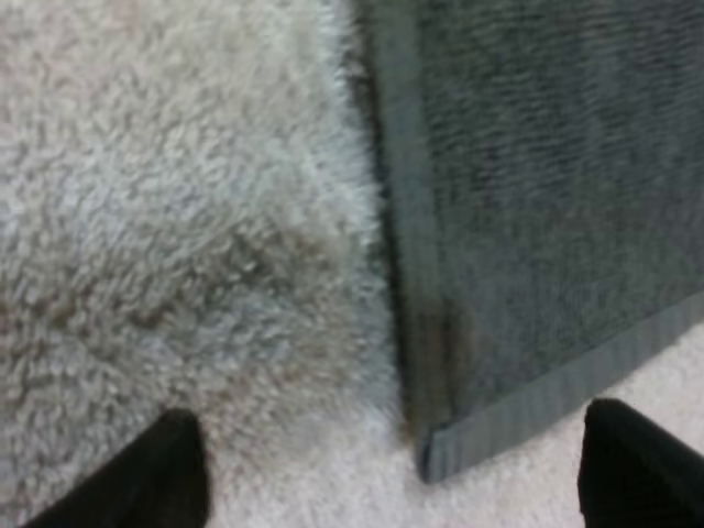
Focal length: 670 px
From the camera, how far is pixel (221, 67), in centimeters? I'd estimate 10.0 cm.
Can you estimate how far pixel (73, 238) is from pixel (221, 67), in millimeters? approx 33 mm
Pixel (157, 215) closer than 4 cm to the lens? No.
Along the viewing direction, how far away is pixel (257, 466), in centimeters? I'd estimate 12.2 cm.
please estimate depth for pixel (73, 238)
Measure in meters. I'd estimate 0.094 m.
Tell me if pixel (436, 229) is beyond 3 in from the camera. Yes.
